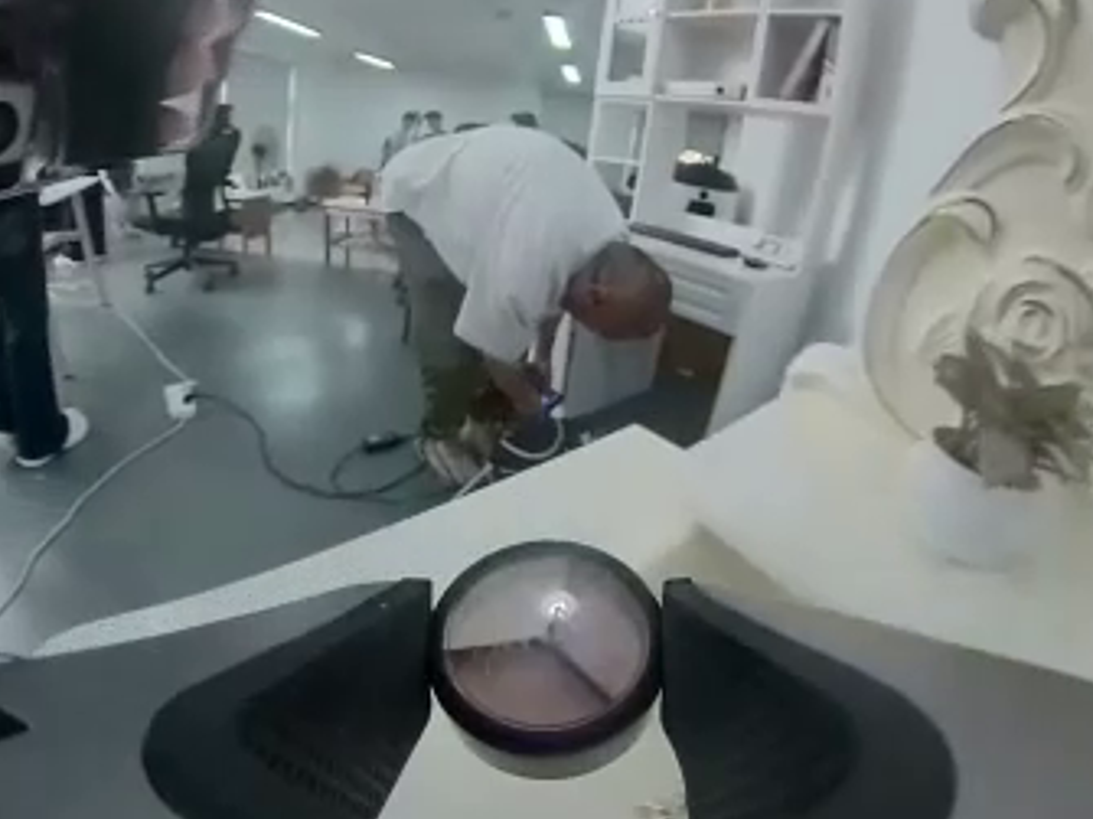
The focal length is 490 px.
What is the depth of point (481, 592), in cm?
9.4
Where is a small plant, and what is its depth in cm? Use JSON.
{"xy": [1019, 425], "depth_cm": 15.1}
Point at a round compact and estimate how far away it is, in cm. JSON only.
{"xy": [549, 634], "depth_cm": 8.9}
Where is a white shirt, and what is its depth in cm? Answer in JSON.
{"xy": [513, 210], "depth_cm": 101.1}
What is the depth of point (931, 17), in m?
1.10
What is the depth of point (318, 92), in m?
4.40
